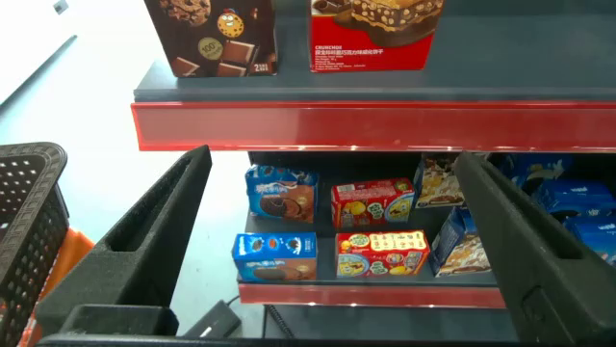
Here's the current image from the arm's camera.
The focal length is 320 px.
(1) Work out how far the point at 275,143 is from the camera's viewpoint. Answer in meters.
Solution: 0.254 m.
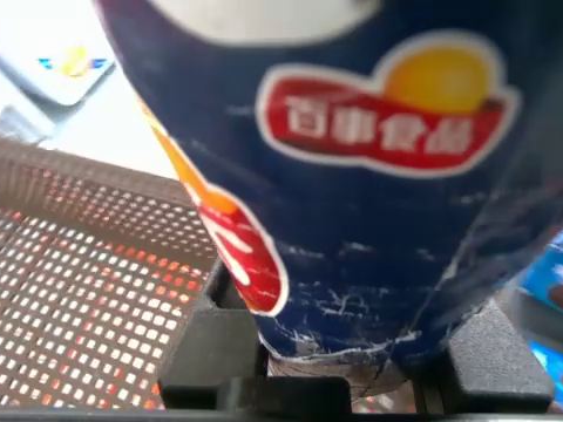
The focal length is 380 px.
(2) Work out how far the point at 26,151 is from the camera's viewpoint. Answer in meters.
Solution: 0.309 m.
